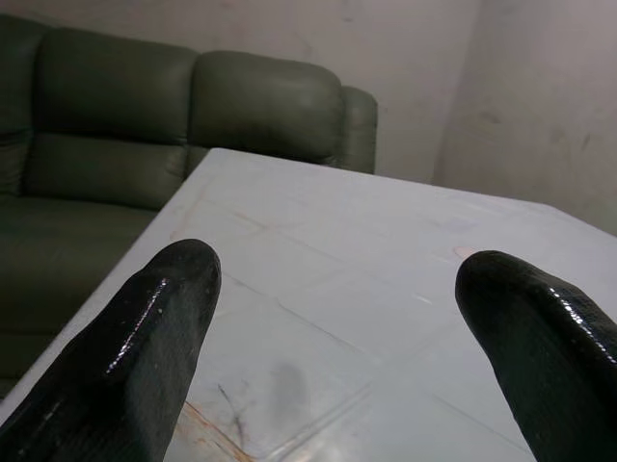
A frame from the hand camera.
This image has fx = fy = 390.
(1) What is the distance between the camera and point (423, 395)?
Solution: 9.9 in.
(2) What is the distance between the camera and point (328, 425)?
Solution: 8.5 in.
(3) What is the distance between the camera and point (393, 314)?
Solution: 13.2 in.
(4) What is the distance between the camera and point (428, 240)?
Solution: 20.6 in.
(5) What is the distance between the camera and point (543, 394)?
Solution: 2.8 in.
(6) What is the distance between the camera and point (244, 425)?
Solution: 8.1 in.
